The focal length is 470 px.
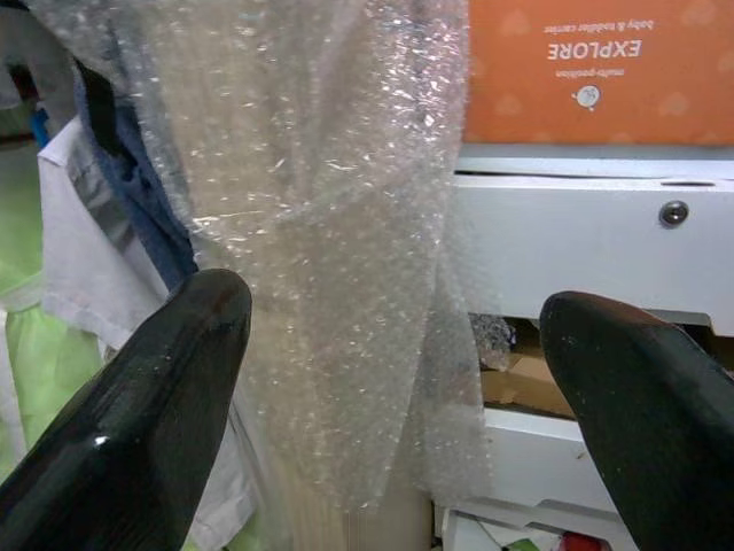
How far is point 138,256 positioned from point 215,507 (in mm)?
314

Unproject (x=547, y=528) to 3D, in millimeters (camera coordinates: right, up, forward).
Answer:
(277, -395, 734)

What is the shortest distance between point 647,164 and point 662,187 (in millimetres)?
28

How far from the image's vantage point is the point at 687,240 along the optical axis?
1.285ft

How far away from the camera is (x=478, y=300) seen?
47.4 cm

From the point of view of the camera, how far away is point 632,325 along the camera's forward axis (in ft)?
0.238

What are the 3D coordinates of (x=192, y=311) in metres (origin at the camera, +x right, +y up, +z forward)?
(-0.028, -0.006, 0.075)

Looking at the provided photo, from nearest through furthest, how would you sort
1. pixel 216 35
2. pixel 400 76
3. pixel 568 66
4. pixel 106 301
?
pixel 216 35
pixel 400 76
pixel 568 66
pixel 106 301

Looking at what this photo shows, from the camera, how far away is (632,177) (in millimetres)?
402

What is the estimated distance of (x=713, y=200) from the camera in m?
0.370

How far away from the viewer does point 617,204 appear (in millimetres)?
393

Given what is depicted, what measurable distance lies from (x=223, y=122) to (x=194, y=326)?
140mm

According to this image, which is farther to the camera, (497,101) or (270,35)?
(497,101)

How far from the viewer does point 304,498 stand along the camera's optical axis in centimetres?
33.5

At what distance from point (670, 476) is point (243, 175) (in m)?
0.177

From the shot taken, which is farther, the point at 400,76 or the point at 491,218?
the point at 491,218

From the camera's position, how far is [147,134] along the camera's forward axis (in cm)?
19.5

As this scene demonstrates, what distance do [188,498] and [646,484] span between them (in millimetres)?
69

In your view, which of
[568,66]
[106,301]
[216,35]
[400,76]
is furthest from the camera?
[106,301]

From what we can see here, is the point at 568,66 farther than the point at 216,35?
Yes

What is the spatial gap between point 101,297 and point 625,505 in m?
0.495

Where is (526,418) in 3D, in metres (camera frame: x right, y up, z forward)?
(0.182, -0.165, 0.546)

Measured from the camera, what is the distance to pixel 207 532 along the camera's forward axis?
0.567 m
